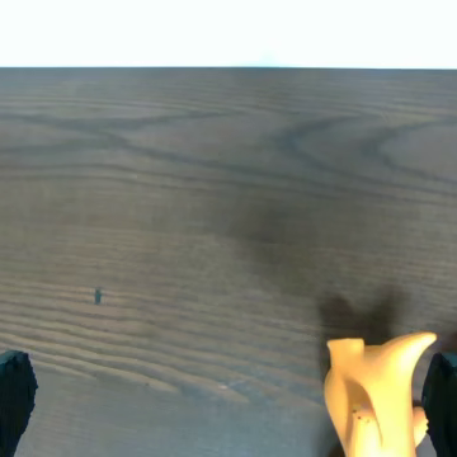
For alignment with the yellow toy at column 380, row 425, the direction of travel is right.
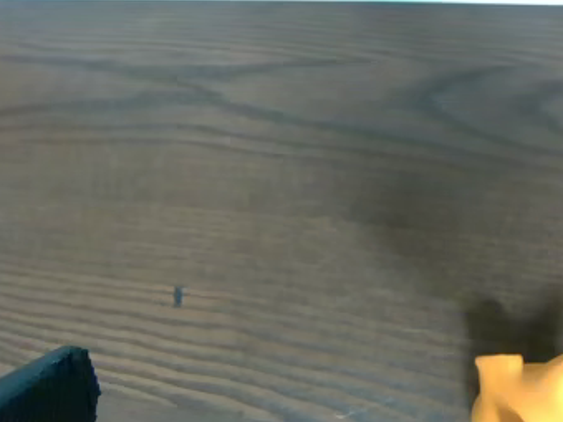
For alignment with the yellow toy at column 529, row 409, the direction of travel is right.
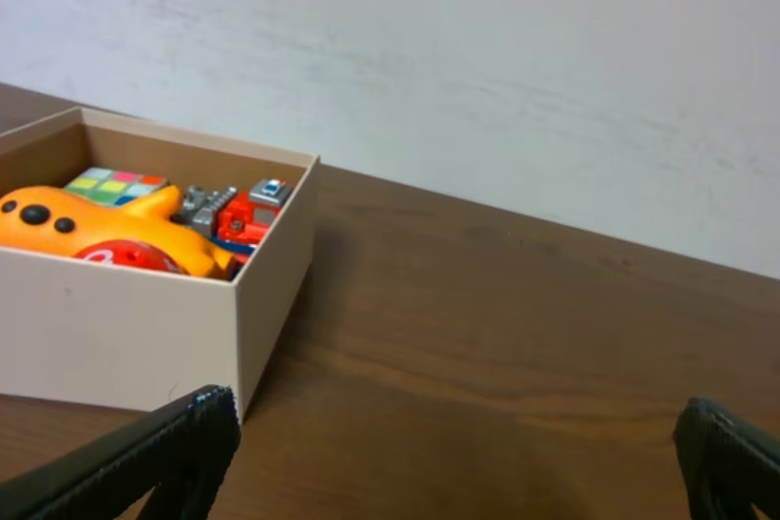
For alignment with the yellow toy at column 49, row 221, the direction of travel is left.
